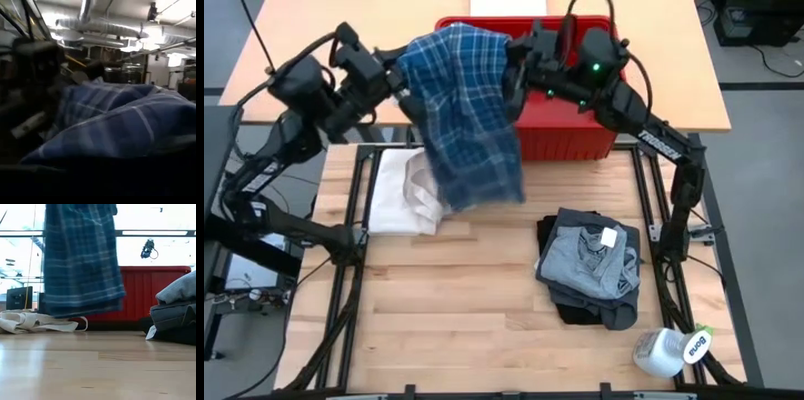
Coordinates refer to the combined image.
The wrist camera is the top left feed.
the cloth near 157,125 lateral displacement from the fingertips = right: 10 mm
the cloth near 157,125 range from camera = 79 mm
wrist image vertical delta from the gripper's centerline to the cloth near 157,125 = up: 17 mm
